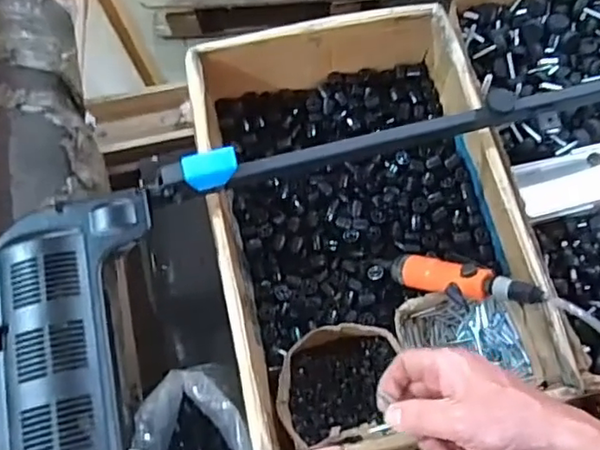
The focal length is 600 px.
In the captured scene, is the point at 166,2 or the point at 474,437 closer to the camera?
the point at 474,437

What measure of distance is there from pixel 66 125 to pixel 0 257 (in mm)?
198

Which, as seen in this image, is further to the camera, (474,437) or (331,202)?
(331,202)

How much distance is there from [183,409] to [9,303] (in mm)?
205

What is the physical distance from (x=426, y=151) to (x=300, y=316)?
0.928 ft

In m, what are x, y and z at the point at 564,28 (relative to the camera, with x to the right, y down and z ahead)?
(0.395, -0.295, 0.852)

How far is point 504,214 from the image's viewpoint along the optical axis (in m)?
0.680

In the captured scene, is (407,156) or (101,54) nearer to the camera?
(407,156)

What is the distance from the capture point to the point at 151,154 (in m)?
0.922

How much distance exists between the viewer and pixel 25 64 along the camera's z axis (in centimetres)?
77.0

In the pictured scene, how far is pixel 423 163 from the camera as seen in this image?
814 millimetres

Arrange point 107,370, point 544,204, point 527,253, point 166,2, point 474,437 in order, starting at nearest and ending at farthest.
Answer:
1. point 474,437
2. point 107,370
3. point 527,253
4. point 544,204
5. point 166,2

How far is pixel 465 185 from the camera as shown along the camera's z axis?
794mm

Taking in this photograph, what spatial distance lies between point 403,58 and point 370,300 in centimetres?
36.4

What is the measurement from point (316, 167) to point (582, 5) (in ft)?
1.537

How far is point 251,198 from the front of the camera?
83.2 cm

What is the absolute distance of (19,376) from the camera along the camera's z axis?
589 mm

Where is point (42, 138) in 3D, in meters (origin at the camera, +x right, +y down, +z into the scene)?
(-0.298, -0.102, 0.740)

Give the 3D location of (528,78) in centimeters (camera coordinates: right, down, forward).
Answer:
(32.8, -21.0, 82.4)

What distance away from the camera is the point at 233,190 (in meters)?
0.836

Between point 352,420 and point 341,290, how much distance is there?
167mm

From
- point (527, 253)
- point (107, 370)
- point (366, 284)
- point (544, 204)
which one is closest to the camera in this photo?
point (107, 370)

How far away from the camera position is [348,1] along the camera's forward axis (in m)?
1.676
